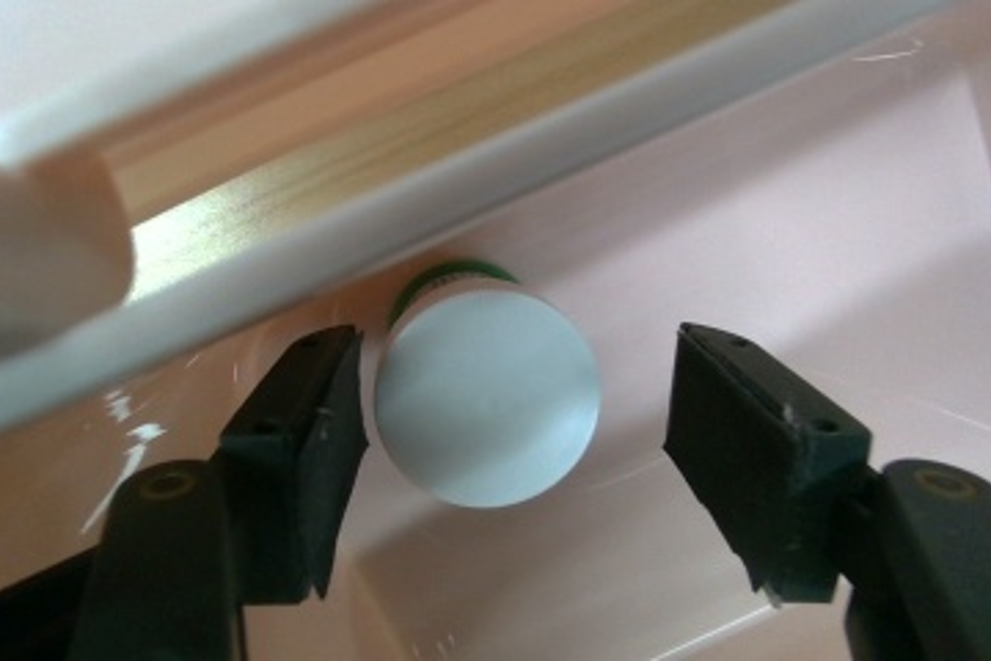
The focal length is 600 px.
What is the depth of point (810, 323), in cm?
16.5
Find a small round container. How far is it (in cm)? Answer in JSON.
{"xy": [491, 384], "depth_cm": 8.8}
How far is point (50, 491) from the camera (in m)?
0.157
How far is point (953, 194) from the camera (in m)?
0.161
